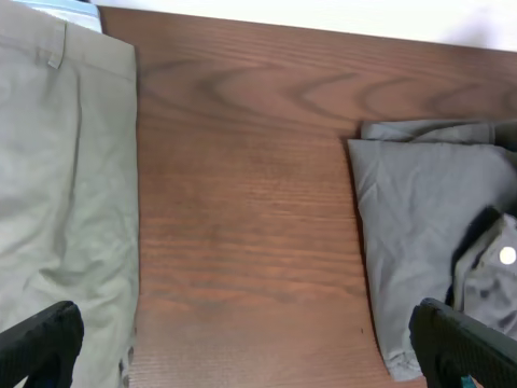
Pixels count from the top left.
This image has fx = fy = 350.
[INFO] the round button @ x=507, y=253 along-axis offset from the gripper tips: 0.231 metres
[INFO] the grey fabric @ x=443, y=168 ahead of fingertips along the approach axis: 0.322 metres
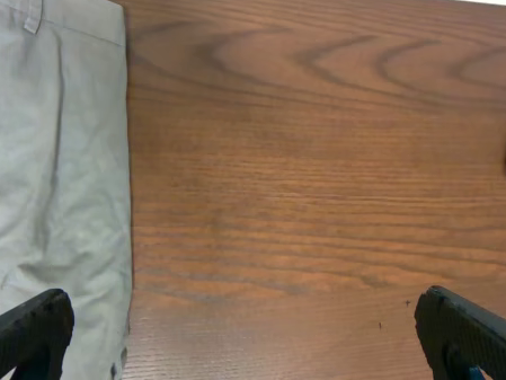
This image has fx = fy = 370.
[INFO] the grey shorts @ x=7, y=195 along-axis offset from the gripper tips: 0.174 metres
